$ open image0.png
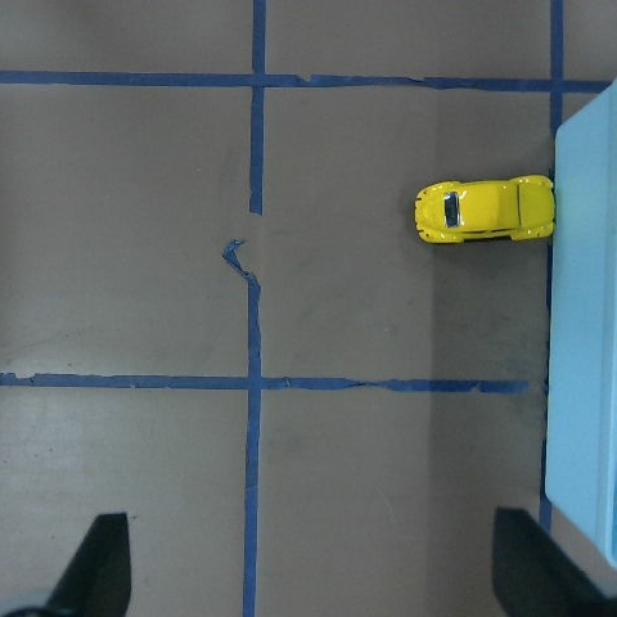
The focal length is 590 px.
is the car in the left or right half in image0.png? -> right
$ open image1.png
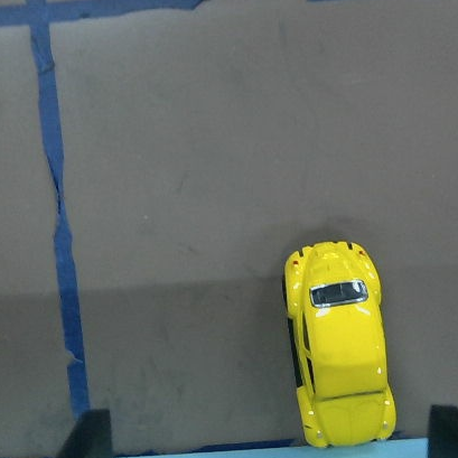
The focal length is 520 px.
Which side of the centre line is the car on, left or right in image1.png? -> right
